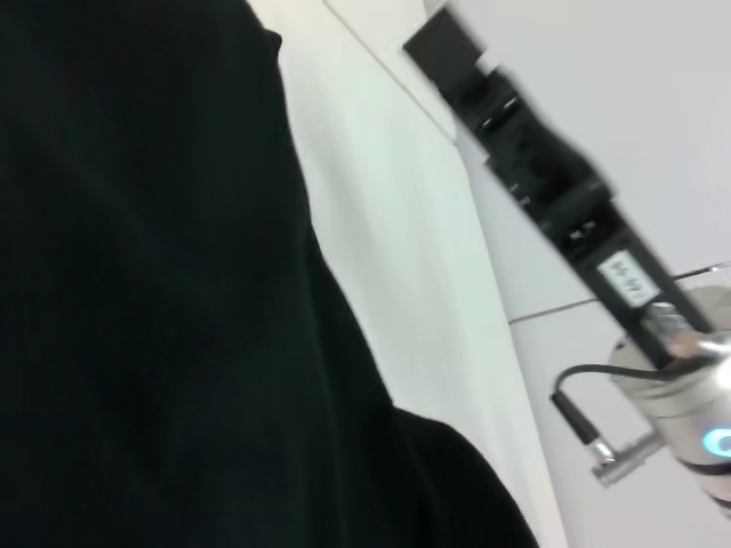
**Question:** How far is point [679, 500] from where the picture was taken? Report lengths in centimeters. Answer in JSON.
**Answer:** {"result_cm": 58.9}

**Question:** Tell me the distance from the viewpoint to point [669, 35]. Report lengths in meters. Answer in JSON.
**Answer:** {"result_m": 0.614}

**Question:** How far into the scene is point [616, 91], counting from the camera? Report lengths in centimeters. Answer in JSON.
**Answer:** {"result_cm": 63.1}

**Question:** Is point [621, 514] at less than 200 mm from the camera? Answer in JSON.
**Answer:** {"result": false}

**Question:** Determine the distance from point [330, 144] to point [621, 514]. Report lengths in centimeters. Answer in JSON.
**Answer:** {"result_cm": 43.4}

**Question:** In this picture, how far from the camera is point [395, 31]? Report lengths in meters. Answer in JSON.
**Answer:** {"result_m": 0.576}

